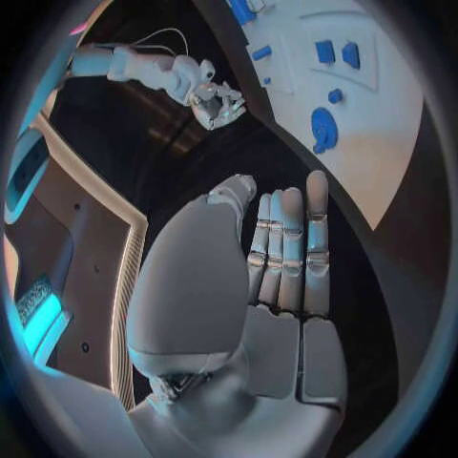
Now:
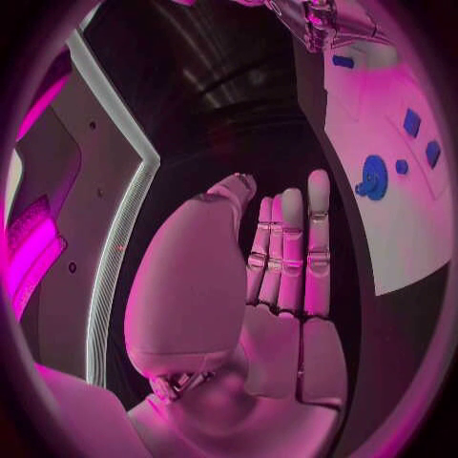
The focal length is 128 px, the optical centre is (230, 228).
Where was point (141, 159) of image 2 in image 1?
[129, 225]
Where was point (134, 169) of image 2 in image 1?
[124, 236]
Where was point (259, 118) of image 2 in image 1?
[225, 145]
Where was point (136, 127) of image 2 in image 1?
[118, 196]
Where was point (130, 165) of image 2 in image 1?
[120, 234]
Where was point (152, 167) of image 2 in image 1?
[141, 229]
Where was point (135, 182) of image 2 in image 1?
[128, 249]
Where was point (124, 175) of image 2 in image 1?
[117, 244]
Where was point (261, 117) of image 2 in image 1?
[227, 143]
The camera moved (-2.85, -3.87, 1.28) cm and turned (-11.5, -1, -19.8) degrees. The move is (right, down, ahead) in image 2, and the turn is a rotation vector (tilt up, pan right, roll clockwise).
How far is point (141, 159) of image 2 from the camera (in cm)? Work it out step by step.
Match in image 1: (129, 225)
Lens distortion: too large to triangulate
Depth by eye ≈ 122.9 cm
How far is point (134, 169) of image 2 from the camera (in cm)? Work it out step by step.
Match in image 1: (124, 236)
Lens distortion: too large to triangulate
Depth by eye ≈ 117.2 cm
